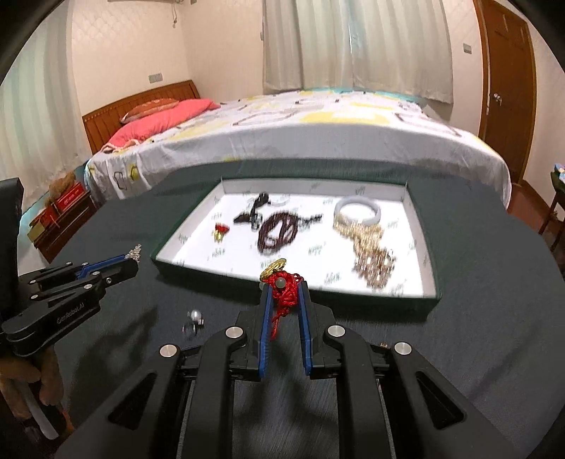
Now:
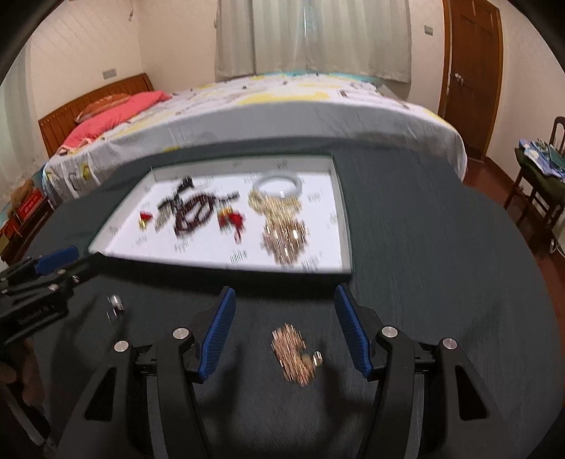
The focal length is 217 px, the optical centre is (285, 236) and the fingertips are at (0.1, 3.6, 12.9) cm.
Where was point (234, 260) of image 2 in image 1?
[327, 282]
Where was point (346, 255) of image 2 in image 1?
[430, 282]
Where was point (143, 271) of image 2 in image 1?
[223, 285]
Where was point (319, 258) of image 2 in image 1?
[404, 283]
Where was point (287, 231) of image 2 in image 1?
[377, 257]
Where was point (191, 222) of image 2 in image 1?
[275, 239]
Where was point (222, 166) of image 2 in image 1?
[300, 186]
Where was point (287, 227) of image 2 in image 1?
[375, 253]
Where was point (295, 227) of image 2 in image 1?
[384, 254]
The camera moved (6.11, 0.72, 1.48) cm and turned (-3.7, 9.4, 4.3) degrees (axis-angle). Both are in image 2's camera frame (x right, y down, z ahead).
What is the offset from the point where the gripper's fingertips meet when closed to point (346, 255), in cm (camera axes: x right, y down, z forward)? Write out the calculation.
Same point in image 1: (430, 282)
Lens distortion: too large to triangulate
Depth ≈ 18.5 cm
Right of the camera ≈ 5.4 cm
Down from the camera ≈ 1.7 cm
Offset = (right, down, depth) - fingertips = (5.4, 1.7, 18.5) - (0.1, 3.6, 12.9) = (5.3, -1.9, 5.6) cm
Between the fingers? no
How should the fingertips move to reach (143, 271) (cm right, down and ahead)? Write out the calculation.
Same point in image 1: (223, 285)
Lens distortion: too large to triangulate
Depth ≈ 19.0 cm
Right of the camera ≈ -14.8 cm
Down from the camera ≈ 3.6 cm
Offset = (right, down, depth) - fingertips = (-14.8, 3.6, 19.0) - (0.1, 3.6, 12.9) = (-14.9, 0.0, 6.1) cm
Between the fingers? no
